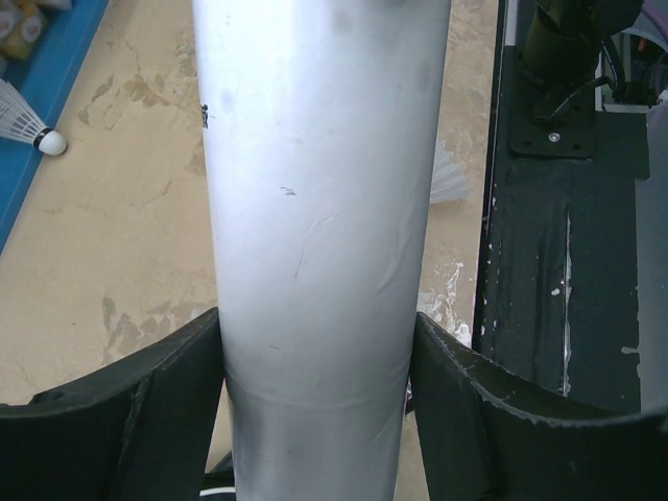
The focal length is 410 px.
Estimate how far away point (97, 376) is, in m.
0.086
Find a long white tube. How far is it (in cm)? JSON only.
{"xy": [320, 89], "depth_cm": 8.3}
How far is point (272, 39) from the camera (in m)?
0.081
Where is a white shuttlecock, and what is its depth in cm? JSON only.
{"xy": [22, 125], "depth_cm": 42.4}
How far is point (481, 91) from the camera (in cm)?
39.9
